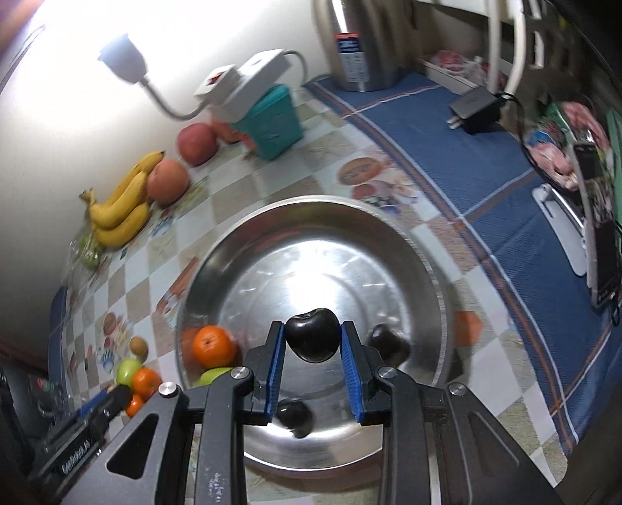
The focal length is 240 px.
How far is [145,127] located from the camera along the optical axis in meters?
0.323

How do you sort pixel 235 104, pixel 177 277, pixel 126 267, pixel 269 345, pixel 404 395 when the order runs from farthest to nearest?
1. pixel 126 267
2. pixel 177 277
3. pixel 235 104
4. pixel 269 345
5. pixel 404 395

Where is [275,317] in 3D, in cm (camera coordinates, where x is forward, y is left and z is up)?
(21.4, 3.2, -4.6)

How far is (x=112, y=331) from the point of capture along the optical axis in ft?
0.927

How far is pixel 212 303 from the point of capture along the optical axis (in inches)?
8.94

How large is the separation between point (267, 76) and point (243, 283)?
0.242m

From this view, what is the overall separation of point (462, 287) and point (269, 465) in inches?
8.27

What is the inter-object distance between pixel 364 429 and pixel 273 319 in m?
0.125

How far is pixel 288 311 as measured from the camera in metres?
0.213

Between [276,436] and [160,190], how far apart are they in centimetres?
36.2

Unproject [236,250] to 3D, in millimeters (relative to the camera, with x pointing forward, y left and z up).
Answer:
(232, 74, 17)

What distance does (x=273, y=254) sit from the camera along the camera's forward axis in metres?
0.237

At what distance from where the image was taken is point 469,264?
0.177 meters

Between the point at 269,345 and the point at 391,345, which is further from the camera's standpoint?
the point at 391,345

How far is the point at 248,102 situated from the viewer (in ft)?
0.707

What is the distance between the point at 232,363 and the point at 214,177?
269mm

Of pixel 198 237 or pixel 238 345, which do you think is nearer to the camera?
pixel 238 345

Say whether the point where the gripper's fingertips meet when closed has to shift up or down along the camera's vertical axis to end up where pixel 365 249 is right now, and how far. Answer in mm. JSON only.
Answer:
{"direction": "up", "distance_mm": 52}

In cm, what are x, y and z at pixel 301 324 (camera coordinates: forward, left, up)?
(11.5, 0.4, -2.8)

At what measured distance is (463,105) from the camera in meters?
0.207

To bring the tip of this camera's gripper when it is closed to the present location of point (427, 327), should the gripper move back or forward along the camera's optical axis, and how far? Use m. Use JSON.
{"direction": "forward", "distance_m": 0.028}

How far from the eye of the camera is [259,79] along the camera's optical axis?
0.206 meters

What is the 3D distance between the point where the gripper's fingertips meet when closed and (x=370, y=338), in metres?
0.060

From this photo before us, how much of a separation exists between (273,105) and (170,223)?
22.9cm

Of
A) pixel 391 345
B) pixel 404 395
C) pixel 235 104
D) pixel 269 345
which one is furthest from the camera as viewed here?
pixel 235 104

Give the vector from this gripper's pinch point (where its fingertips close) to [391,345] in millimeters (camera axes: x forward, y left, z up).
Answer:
(30, -58, -21)

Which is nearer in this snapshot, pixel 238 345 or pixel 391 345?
pixel 391 345
